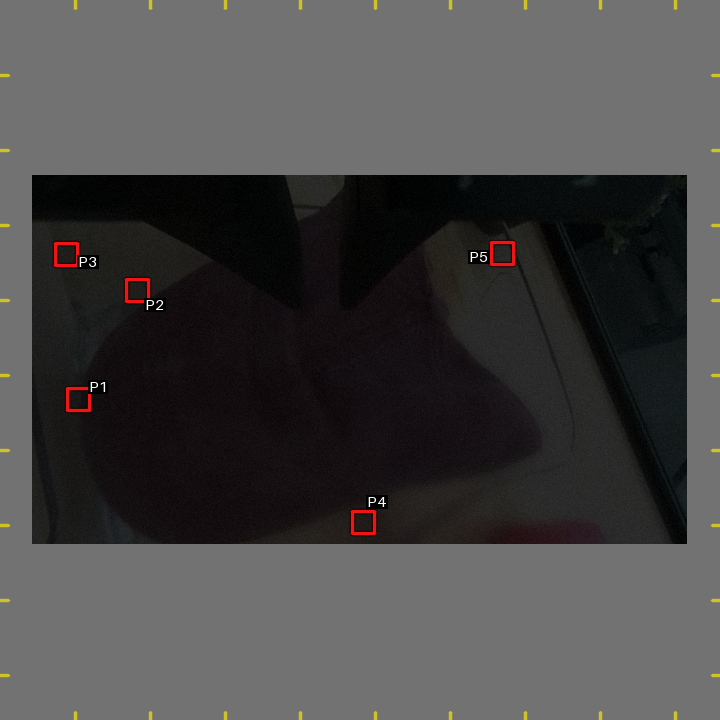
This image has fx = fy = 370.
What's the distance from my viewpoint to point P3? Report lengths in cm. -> 19.6
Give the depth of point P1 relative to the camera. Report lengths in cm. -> 18.6
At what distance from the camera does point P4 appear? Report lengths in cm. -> 26.2
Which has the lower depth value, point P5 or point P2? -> point P2
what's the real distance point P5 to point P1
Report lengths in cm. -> 41.5
